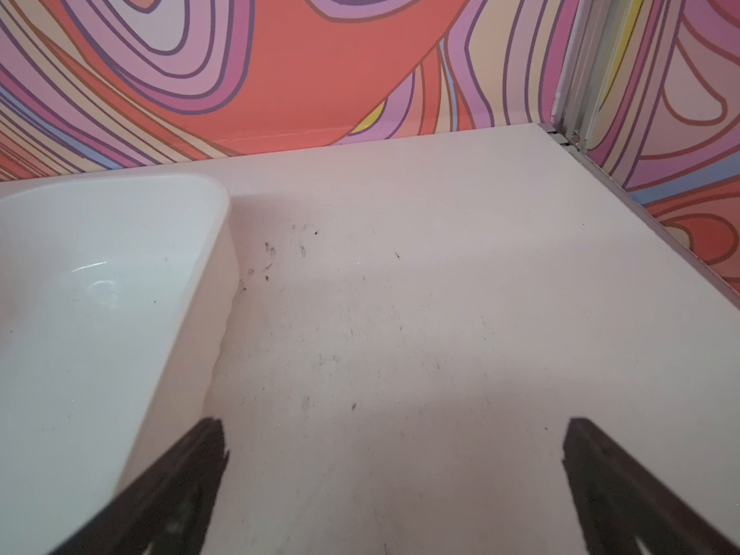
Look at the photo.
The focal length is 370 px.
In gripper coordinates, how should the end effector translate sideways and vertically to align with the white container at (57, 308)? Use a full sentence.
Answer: Aligning the claw with the white container at (57, 308) in gripper coordinates takes 218 millimetres left and 67 millimetres down.
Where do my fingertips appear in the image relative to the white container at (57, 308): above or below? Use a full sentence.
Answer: The fingertips appear below the white container at (57, 308) in the image.
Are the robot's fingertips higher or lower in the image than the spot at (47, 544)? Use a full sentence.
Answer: The robot's fingertips are higher in the image.
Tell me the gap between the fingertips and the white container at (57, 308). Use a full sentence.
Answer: Right now, the white container at (57, 308) is 266 millimetres from the gripper tips.
